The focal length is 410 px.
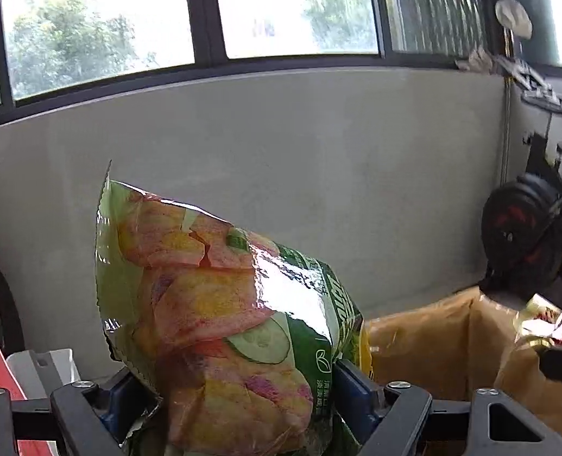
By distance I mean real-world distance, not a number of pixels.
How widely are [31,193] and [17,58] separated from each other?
0.504 metres

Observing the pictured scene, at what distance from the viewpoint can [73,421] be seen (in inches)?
2.84

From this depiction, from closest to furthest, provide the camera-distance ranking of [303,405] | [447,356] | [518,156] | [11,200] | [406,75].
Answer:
[303,405], [447,356], [11,200], [406,75], [518,156]

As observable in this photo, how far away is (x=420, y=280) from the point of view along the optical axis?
179.0 cm

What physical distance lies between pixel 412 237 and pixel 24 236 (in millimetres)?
1512

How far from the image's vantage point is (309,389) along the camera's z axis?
114 mm

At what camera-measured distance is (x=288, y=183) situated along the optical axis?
1431 millimetres

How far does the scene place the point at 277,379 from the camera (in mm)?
110

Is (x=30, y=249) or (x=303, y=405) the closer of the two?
(x=303, y=405)

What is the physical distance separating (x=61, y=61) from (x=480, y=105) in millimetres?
1718

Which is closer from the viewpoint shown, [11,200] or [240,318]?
[240,318]

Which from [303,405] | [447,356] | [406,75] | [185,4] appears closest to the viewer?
[303,405]

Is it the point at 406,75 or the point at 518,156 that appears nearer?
the point at 406,75

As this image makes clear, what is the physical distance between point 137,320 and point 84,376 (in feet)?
4.891

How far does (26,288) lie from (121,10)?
1.024m

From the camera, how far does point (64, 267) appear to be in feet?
3.957

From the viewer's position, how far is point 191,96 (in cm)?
123.4

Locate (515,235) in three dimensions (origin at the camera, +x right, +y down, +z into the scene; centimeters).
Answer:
(99.0, 0.5, 151.5)

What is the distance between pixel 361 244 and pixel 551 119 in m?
0.965

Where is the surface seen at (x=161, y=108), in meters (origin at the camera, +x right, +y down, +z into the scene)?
(-0.367, -0.385, 1.210)

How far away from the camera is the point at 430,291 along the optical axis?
1.800m

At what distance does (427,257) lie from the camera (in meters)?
1.765

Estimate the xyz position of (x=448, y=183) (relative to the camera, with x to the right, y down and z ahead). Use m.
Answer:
(0.746, -0.209, 1.698)
